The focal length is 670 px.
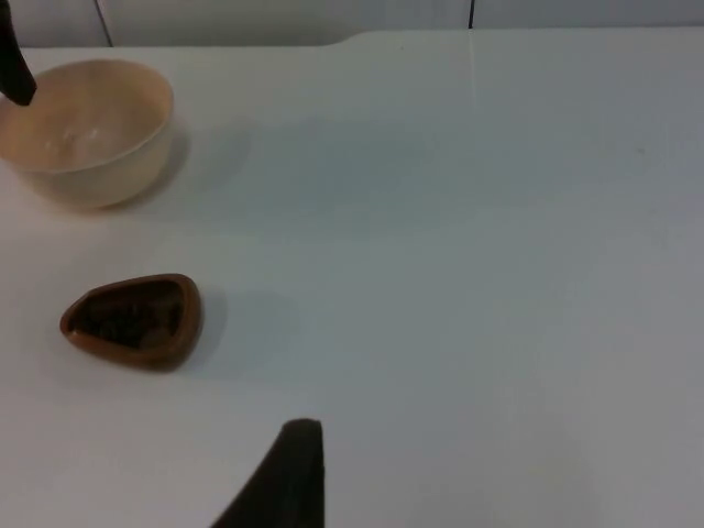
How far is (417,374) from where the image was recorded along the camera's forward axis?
0.45 metres

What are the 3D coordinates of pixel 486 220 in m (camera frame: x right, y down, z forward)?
(0.109, -0.051, 0.539)

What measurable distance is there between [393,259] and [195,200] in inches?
7.04

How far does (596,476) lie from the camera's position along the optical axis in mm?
399

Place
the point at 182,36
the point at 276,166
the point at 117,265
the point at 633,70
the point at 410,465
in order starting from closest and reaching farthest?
the point at 410,465 → the point at 117,265 → the point at 276,166 → the point at 633,70 → the point at 182,36

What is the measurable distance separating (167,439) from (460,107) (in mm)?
403

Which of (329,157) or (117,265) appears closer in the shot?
(117,265)

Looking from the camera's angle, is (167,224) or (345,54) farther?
(345,54)

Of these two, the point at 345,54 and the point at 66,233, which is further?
the point at 345,54

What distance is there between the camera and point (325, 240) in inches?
20.92

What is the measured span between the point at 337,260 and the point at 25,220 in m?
0.26

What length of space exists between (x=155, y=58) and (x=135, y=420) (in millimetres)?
428

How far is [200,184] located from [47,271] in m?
0.14

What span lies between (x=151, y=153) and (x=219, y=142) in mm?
100

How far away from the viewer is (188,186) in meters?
0.58

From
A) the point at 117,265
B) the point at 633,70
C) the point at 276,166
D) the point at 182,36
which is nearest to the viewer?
the point at 117,265

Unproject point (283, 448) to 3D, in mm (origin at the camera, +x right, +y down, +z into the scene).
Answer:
(-10, 26, 104)

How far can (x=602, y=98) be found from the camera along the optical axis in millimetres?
637

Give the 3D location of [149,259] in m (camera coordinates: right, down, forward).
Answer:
(-0.157, -0.019, 0.525)

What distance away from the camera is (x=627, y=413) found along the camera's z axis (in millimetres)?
425

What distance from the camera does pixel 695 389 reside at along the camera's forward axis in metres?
0.43

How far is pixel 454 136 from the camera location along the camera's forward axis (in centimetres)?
60.9

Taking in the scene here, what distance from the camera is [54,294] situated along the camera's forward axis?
50.6 cm
